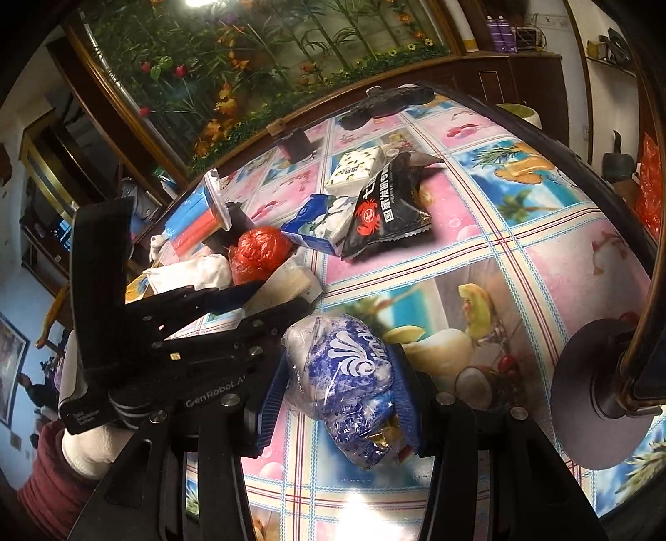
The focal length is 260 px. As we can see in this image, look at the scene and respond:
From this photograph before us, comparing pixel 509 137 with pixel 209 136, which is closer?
pixel 509 137

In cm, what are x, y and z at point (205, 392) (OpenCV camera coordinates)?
(-5.3, 4.3, 8.8)

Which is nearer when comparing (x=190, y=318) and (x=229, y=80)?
(x=190, y=318)

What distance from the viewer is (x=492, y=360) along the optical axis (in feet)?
0.369

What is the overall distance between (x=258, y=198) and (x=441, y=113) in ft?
1.111

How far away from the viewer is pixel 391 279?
0.178 m

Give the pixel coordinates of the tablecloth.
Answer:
(354, 516)

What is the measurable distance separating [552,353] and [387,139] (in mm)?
348

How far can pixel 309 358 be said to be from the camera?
10.9cm

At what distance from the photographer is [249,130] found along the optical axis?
1193 mm

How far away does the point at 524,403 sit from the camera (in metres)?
0.090

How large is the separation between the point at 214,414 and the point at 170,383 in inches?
1.63

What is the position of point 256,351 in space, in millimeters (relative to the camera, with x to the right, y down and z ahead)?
(-38, 31, 114)

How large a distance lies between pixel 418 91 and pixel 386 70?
928 millimetres

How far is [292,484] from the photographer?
4.59 inches

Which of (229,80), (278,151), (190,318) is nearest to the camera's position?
(190,318)

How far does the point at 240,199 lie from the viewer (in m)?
0.462

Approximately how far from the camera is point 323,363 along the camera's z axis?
10.5cm
